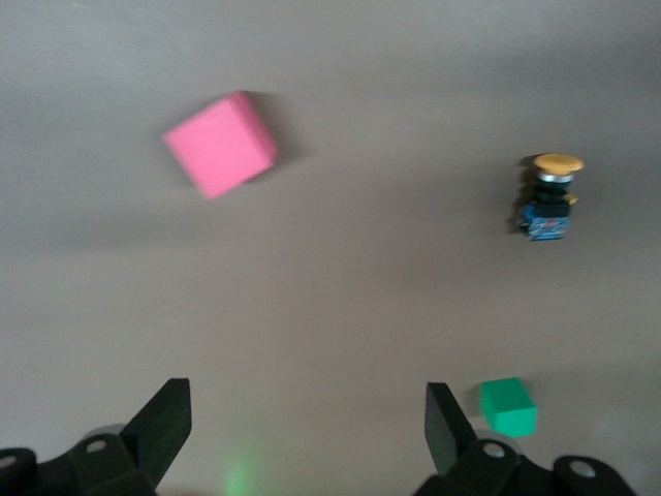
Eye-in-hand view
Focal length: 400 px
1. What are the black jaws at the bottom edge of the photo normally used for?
They are used for gripping and picking up objects.
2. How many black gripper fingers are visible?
Two
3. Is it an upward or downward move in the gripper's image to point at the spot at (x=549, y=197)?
Up.
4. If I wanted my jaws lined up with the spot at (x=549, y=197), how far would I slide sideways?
22 cm right.
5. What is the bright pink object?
A pink block
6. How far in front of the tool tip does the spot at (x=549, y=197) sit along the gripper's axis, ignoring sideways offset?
Roughly 22 cm.
